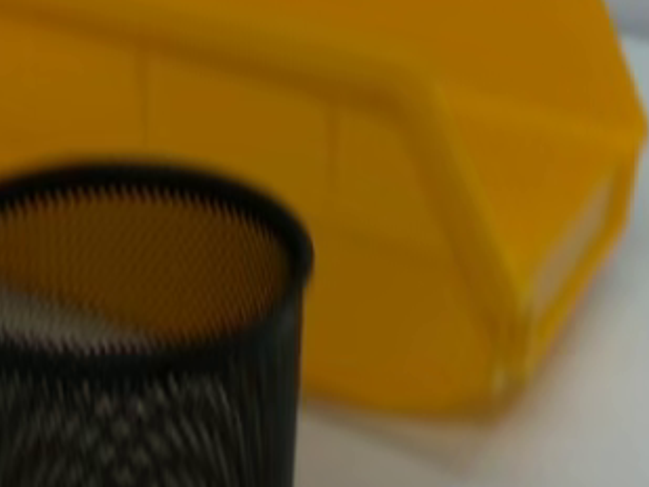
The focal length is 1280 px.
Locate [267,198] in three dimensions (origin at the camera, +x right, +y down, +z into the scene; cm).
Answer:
(-1.3, -1.0, 28.7)

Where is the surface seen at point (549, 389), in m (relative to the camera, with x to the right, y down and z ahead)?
(0.072, 0.047, 0.415)

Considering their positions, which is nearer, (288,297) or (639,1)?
(288,297)

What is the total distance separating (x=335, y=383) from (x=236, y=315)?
96mm

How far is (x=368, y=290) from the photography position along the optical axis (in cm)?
36.7

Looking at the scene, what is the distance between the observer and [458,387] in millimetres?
368

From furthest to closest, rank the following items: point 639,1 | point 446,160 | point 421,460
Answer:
point 639,1 → point 421,460 → point 446,160

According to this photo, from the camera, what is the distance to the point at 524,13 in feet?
1.451

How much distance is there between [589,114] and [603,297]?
0.068 meters

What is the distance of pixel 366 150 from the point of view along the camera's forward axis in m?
0.344

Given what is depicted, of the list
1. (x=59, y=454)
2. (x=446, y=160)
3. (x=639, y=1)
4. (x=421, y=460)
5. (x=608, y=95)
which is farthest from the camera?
(x=639, y=1)

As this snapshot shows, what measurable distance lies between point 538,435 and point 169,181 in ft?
0.515

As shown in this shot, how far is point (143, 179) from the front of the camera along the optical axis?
299 millimetres

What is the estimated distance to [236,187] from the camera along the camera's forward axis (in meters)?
0.292

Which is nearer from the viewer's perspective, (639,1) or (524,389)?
(524,389)

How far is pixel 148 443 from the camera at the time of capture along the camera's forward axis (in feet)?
0.788

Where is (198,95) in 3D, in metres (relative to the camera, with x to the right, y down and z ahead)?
(-0.036, -0.042, 0.362)

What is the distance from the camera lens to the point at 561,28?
0.439 meters

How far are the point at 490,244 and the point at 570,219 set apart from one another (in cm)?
5.6

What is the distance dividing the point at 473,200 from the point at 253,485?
0.110 metres

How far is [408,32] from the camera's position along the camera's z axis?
0.463m

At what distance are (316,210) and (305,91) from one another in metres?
0.037

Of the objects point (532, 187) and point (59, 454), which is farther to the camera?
point (532, 187)
